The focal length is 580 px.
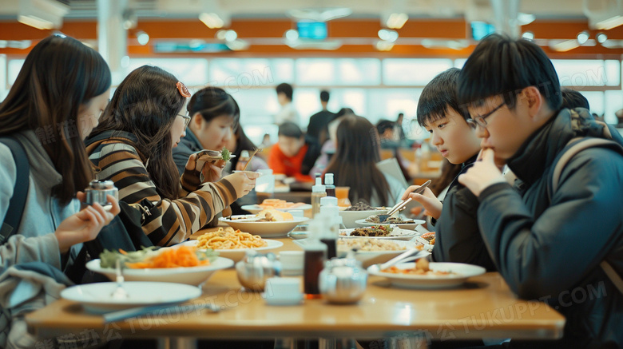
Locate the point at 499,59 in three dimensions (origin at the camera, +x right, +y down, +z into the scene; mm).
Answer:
(475, -290, 1464)

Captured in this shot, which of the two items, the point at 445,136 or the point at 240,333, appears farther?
the point at 445,136

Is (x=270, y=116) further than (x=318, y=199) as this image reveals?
Yes

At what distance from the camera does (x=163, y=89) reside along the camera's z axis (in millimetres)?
2455

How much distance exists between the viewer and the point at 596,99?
48.7ft

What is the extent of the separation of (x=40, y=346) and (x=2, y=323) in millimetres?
116

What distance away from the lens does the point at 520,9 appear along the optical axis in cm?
1158

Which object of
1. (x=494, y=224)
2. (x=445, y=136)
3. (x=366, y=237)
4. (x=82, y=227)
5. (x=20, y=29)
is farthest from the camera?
(x=20, y=29)

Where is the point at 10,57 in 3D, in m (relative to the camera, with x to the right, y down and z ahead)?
(-7.58, -2.96, 14.62)

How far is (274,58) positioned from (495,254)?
536 inches

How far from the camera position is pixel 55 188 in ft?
5.67

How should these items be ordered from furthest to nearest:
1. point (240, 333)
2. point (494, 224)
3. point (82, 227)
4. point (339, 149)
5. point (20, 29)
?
point (20, 29) > point (339, 149) > point (82, 227) > point (494, 224) > point (240, 333)

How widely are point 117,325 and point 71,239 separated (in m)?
0.55

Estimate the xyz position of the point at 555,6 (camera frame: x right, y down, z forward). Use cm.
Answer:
(517, -355, 1229)

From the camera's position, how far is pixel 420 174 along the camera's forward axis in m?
7.05

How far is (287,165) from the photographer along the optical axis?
23.1ft

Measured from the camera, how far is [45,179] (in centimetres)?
169

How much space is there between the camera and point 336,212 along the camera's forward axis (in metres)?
1.96

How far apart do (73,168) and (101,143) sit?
1.69 feet

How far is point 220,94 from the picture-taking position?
3.63 metres

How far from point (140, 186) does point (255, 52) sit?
12421mm

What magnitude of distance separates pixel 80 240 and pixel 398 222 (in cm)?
136

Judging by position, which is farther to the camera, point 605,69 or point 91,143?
point 605,69
